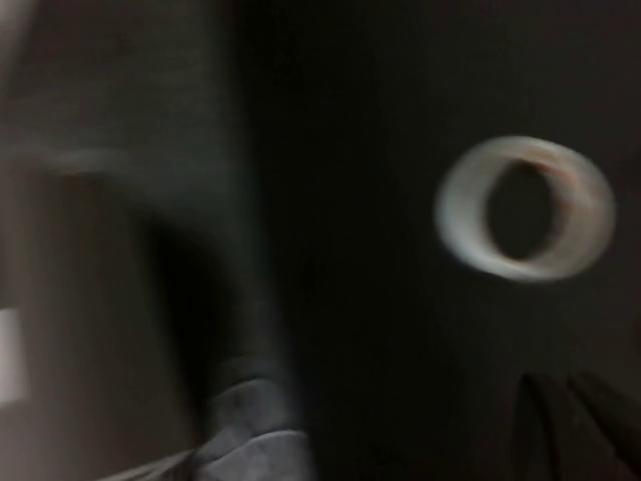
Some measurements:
Need depth of the surface at x=463, y=352 from the camera. Answer in mm.
Answer:
371 millimeters
Camera-to-surface at x=516, y=74 range? Answer in mm.
Answer:
405 millimeters
From the camera, how far is the surface at x=589, y=190? Answer in mm.
Answer:
397 millimeters
Estimate depth: the surface at x=532, y=83. Answer in mm.
Answer:
405 millimeters
What's the distance from my viewpoint to the surface at x=468, y=413? Answer in mm.
Answer:
366 millimeters
